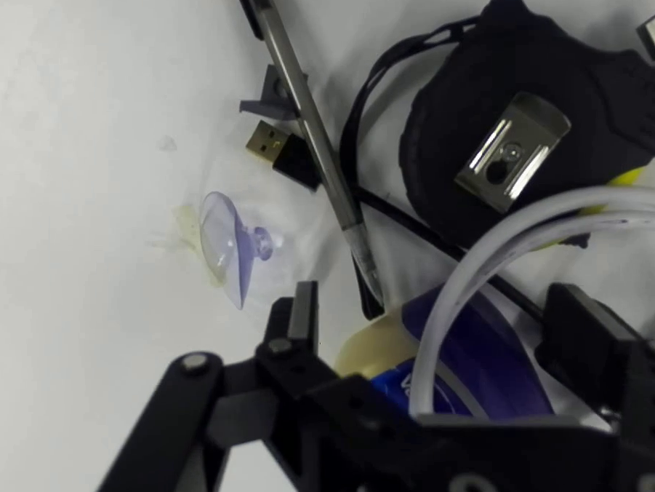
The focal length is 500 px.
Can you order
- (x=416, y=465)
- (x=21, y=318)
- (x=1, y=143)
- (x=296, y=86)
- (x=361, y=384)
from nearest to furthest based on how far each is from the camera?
(x=416, y=465), (x=361, y=384), (x=296, y=86), (x=1, y=143), (x=21, y=318)

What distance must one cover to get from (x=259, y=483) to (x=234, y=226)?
0.405ft

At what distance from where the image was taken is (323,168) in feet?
0.58

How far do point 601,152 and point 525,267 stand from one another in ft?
0.19

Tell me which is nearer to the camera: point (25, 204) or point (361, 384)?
point (361, 384)

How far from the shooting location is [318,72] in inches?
7.15

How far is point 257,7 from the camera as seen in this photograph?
0.17m

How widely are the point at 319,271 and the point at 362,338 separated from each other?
0.110 ft

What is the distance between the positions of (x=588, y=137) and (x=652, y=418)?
8.4 cm

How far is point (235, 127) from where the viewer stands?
0.629 ft

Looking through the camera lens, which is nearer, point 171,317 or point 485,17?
point 485,17

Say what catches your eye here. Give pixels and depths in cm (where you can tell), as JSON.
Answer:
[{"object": "bottle", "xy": [493, 354], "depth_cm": 16.4}, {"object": "pen", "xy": [317, 139], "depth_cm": 17.5}, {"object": "black cable", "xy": [414, 228]}, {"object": "clear suction cup", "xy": [222, 245]}, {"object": "tape measure", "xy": [449, 144], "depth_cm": 15.0}]

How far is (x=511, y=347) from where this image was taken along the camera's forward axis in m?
0.17

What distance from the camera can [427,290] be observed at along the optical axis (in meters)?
0.20

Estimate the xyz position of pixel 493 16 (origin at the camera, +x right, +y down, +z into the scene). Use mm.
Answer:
(48, -67, 145)

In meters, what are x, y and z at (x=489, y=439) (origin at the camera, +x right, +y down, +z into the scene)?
(0.029, 0.034, 0.088)

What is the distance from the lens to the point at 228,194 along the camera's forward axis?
199mm

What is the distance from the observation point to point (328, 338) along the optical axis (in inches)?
8.23
